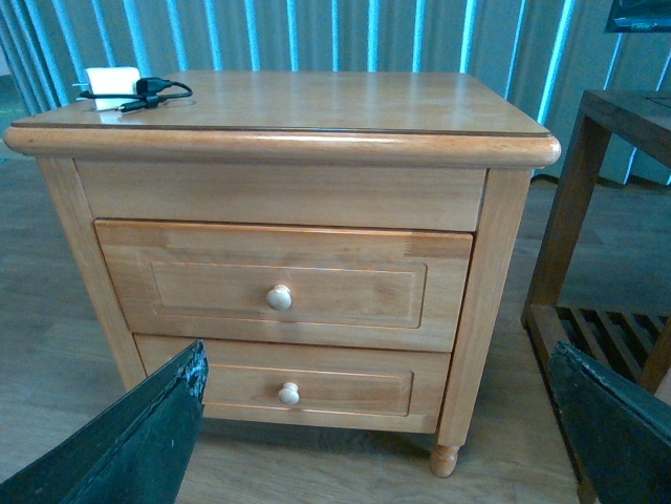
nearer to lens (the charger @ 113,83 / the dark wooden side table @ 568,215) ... charger
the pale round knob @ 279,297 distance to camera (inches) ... 17
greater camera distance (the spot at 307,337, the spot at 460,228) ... spot at 307,337
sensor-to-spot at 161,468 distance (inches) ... 3
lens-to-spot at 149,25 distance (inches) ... 61
